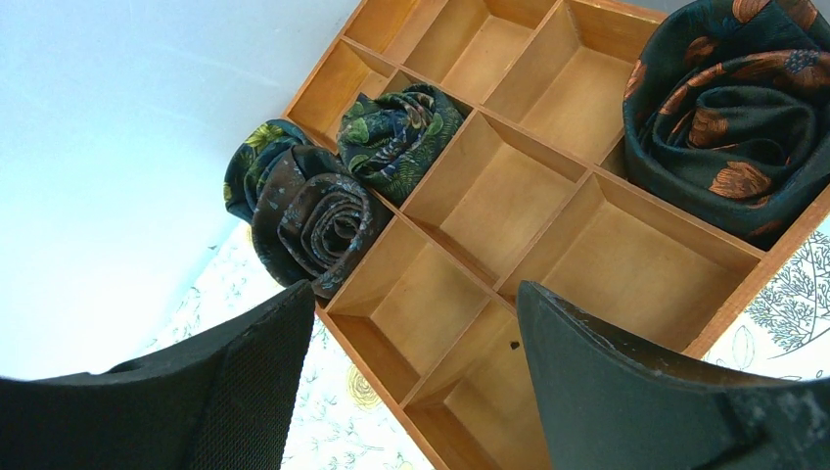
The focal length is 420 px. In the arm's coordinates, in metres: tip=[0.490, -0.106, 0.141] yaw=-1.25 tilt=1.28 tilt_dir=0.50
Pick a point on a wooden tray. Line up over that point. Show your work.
Wooden tray: pixel (526, 210)
Spot straight below the gripper: (529, 334)
Gap right in the picture ≈ 0.005 m
Gap up in the picture ≈ 0.081 m
Picture right, in the arm's axes = (cos(yaw), sin(yaw)) = (cos(-1.25), sin(-1.25)) = (0.315, -0.949)
Picture up, in the arm's axes = (-sin(yaw), cos(yaw)) = (0.949, 0.315)
Move = gap right · picture right + gap up · picture up = 0.005 · (0.315, -0.949) + 0.081 · (0.949, 0.315) = (0.078, 0.021) m
Target = tip + move = (0.490, -0.106) + (0.078, 0.021) = (0.568, -0.085) m
Distance to move = √(0.078² + 0.021²) = 0.081 m
Lined up before the move (within 0.02 m)? 0.081 ≥ 0.02, so no
